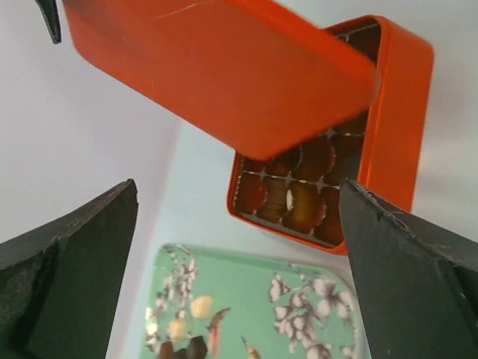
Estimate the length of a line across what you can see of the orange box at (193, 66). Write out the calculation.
Real span ≈ 26.7 cm
Endpoints: (66, 11), (417, 164)
Span in pixels = √((417 - 66)² + (164 - 11)²) = 383 px
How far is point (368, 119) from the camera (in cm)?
28.1
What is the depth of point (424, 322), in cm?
8.1
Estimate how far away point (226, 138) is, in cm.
32.9
